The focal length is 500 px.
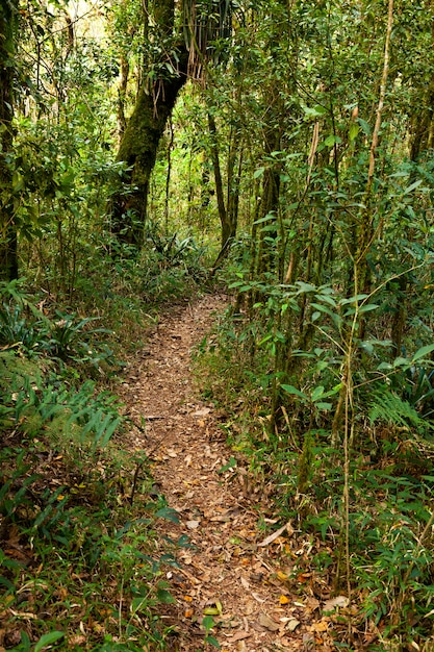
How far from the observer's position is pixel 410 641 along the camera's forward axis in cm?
247

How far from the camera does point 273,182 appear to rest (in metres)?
4.91

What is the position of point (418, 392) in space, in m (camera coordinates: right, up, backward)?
(1.58, -0.52, -3.94)

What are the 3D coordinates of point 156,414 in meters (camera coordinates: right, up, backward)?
(-0.57, -0.83, -4.74)

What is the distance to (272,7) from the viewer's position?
12.9ft

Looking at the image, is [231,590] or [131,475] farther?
[131,475]

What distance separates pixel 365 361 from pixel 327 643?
2.00 metres

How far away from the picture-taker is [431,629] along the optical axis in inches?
99.3

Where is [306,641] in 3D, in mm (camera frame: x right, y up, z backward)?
(480, -1689, -2707)

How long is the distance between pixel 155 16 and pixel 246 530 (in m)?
7.10

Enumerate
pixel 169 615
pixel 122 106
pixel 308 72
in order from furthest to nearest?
pixel 122 106 > pixel 308 72 > pixel 169 615

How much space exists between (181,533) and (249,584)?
54 centimetres

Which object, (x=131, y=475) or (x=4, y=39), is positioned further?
(x=131, y=475)

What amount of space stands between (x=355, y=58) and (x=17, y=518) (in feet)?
12.8

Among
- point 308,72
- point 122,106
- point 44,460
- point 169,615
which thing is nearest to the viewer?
point 169,615

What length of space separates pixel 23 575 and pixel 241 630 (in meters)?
1.21

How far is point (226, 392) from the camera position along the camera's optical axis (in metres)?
4.88

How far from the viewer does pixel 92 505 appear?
309cm

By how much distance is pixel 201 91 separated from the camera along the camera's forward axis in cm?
605

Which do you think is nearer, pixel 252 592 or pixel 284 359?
pixel 252 592

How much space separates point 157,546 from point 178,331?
12.5 feet

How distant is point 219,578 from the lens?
3094 mm

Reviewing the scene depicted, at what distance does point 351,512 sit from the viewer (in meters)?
3.23
